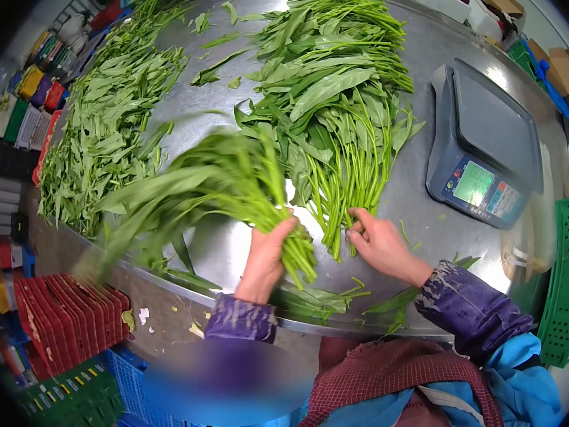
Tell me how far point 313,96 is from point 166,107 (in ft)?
1.300

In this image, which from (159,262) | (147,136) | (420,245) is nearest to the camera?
(420,245)

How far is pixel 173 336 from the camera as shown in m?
1.133

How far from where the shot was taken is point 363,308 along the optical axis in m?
0.395

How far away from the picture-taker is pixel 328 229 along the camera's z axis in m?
0.386

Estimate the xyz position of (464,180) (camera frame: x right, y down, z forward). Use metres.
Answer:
(0.369, -0.071, 0.337)

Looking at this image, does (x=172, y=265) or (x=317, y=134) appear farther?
(x=172, y=265)

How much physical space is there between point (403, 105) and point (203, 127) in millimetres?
475

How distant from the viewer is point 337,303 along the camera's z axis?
0.387 meters

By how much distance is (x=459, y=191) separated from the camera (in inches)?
13.84

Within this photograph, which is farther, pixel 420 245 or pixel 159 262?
pixel 159 262

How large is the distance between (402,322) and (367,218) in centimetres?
26.0

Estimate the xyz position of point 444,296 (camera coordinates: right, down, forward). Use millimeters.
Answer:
(207, 108, 214)

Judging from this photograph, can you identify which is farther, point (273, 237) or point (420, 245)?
point (420, 245)

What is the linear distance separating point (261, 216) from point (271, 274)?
8.7 cm

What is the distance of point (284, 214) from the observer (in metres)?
0.338

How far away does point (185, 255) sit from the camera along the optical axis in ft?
1.435

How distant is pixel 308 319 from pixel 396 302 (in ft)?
0.616

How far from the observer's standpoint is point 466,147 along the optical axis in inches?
11.82

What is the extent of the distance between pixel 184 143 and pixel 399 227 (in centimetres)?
50.7

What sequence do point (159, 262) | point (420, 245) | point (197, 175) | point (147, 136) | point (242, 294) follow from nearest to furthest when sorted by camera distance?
1. point (197, 175)
2. point (242, 294)
3. point (420, 245)
4. point (159, 262)
5. point (147, 136)

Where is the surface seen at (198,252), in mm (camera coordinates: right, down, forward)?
(-182, 81, 437)

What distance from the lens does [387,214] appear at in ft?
1.319
